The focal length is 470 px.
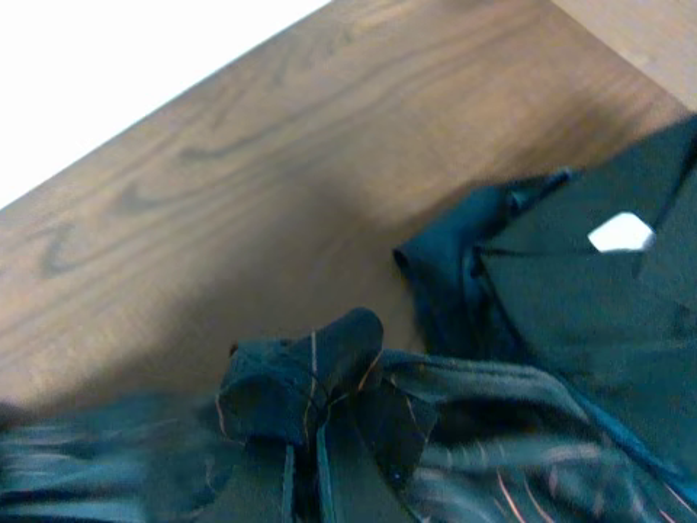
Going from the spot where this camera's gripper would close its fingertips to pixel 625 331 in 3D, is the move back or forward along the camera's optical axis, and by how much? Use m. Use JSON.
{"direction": "forward", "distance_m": 0.218}

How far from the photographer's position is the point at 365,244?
413 mm

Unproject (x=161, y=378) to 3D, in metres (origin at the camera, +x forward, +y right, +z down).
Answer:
(0.382, -0.157, 0.098)

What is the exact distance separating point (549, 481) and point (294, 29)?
46.3 centimetres

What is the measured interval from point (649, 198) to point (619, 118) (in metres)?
0.17

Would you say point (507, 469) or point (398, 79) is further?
point (398, 79)

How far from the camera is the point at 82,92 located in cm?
39.1

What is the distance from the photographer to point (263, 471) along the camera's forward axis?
0.06m

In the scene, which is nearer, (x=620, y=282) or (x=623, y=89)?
(x=620, y=282)

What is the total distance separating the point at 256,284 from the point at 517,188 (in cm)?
23.5

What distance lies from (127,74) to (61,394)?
0.29m

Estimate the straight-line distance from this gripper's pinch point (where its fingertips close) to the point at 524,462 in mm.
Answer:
263

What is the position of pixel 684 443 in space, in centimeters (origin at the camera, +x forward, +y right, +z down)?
(29.8, 19.8, 10.8)

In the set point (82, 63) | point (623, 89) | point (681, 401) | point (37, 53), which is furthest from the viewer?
point (623, 89)

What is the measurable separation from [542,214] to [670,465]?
6.68 inches

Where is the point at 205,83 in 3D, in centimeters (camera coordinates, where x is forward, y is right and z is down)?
(47.4, -14.9, -18.4)

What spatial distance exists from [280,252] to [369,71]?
0.20 metres

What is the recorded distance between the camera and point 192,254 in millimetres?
416

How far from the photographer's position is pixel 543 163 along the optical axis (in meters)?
0.43

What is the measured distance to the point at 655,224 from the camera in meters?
0.31

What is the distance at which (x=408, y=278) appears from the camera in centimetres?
39.8

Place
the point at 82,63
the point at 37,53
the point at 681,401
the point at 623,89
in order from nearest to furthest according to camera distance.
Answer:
the point at 681,401, the point at 37,53, the point at 82,63, the point at 623,89

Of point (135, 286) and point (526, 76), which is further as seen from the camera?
point (526, 76)

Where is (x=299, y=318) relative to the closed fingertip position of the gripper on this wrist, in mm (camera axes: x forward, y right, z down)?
(300, -32, 14)

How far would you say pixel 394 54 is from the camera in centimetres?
47.7

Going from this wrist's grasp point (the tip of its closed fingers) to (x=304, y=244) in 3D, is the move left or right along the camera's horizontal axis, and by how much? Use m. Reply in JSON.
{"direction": "left", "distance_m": 0.031}

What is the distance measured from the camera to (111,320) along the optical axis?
39.9 cm
